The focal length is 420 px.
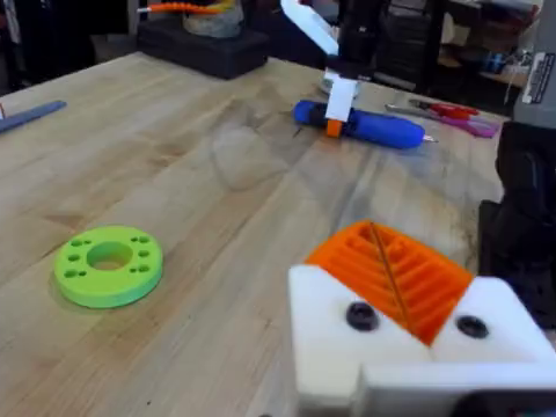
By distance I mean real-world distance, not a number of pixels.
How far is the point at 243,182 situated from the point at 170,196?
9.4 cm

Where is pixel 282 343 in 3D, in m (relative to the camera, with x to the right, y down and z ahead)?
(0.003, 0.109, 0.340)

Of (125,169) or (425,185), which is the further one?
(425,185)

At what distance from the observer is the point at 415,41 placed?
1536 mm

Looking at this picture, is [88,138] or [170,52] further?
[170,52]

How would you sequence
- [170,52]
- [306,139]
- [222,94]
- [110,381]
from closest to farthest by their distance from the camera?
[110,381], [306,139], [222,94], [170,52]

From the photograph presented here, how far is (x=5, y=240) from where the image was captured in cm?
39.0

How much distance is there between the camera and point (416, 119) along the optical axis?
783mm

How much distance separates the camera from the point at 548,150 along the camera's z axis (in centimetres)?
39.7

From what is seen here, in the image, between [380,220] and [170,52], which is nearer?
[380,220]

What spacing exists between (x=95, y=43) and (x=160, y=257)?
7.473 feet

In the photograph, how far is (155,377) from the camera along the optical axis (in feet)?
0.98

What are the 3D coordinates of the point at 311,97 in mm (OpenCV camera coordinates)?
(63, -211, 807)

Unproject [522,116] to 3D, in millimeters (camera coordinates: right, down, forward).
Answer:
(233, -87, 407)

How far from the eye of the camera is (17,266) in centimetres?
36.5

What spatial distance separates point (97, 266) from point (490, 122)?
2.386 ft

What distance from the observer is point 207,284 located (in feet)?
1.25

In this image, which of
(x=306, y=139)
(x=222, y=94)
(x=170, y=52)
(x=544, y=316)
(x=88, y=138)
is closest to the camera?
(x=544, y=316)

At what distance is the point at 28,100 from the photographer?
635mm

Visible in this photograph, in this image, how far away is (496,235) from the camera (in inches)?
17.47

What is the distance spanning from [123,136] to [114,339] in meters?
0.34

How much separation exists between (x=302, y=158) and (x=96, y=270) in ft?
1.12

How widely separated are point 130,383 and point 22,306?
0.12 metres
